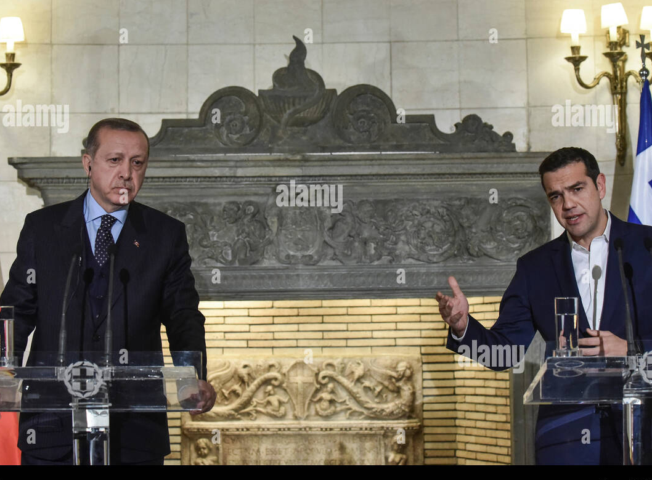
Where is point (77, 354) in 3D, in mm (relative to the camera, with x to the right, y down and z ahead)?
(-581, 268, 2290)

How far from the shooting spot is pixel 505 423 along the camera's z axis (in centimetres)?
549

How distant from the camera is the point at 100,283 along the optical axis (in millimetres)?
2824

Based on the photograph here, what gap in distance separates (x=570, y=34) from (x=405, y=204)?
54.5 inches

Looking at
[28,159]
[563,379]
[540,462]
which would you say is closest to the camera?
[563,379]

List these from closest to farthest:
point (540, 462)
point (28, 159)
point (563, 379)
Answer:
point (563, 379)
point (540, 462)
point (28, 159)

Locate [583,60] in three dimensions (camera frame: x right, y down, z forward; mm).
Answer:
(1424, -994, 5436)

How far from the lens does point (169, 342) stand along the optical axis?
285 centimetres

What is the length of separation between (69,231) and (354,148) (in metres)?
2.72

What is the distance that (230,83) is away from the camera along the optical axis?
5588mm

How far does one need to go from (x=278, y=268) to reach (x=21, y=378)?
3115mm

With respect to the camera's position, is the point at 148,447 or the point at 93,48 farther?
the point at 93,48

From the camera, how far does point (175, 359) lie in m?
2.38

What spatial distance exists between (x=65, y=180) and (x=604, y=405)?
3.48 meters

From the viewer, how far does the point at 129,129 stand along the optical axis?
301 cm

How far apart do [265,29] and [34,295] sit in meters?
3.14

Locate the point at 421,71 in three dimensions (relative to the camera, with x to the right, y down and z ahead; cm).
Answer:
(55, -96, 563)

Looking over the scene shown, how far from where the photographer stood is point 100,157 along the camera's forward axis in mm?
2958

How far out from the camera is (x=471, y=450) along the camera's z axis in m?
5.64

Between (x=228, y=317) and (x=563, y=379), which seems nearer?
(x=563, y=379)

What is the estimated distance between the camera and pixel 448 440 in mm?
5664

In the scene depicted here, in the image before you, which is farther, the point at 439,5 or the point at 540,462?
the point at 439,5

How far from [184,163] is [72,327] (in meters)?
2.60
